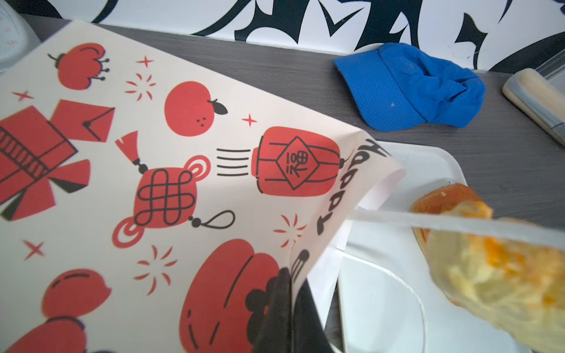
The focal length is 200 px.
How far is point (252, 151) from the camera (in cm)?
16.0
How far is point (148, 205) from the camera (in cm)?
14.0
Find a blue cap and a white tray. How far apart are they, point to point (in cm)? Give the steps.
Blue cap: at (409, 88), depth ≈ 31.3 cm
White tray: at (381, 319), depth ≈ 21.2 cm
Difference across the image ≈ 28.4 cm
Depth difference = 31.3 - 21.2 = 10.1 cm
Total distance = √(difference across the image² + depth difference²) = √(28.4² + 10.1²) = 30.1 cm
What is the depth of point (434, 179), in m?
0.30
